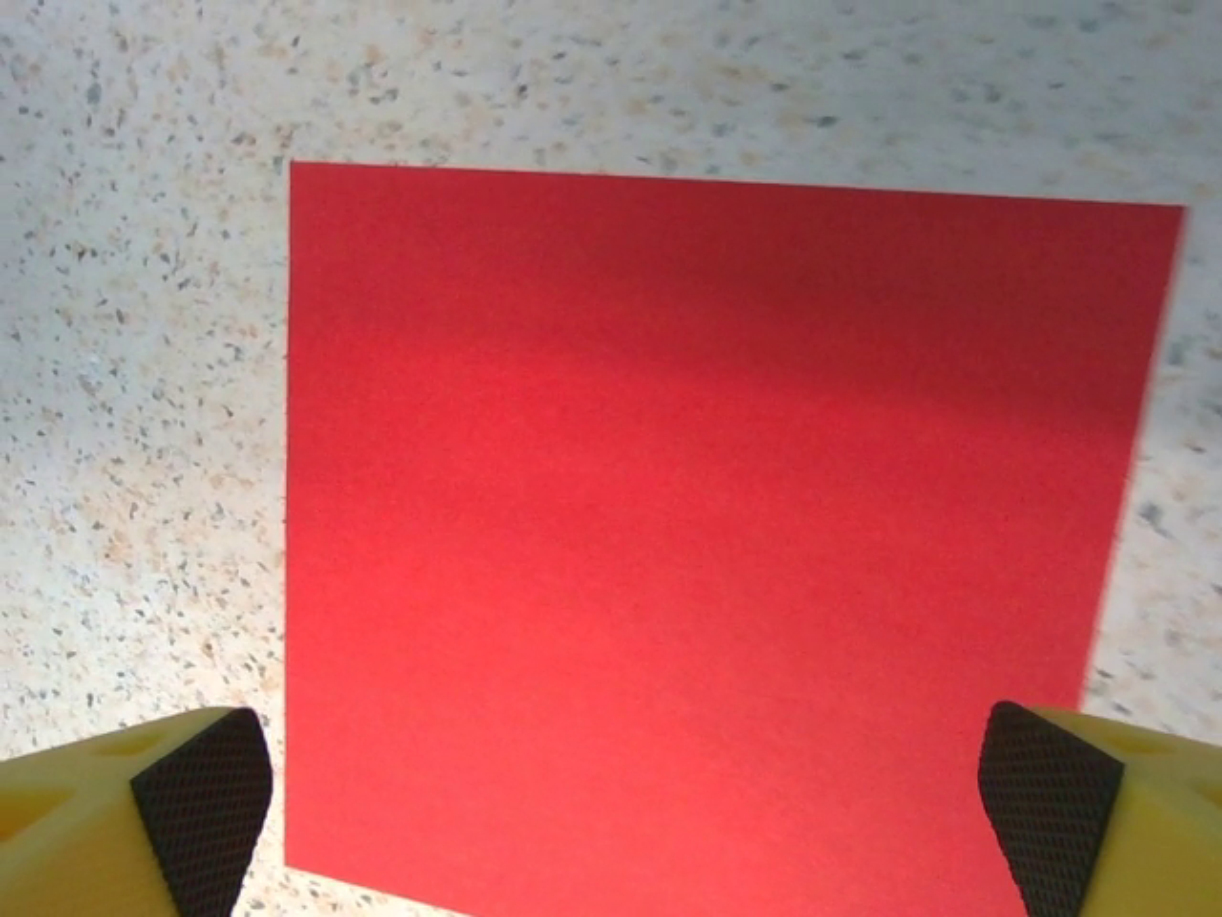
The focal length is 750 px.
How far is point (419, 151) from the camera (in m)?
0.169
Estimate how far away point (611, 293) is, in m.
0.164
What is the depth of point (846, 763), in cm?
17.0
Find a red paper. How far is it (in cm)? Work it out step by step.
Location: (701, 491)
Edges: (290, 535), (1104, 572)
Span in the image = sqrt((1104 - 290)^2 + (572 - 535)^2) = 815 px
Physical span: about 18.8 cm
Depth = focal length * physical span / span in the image = 750 * 18.8 / 815 = 17.3 cm
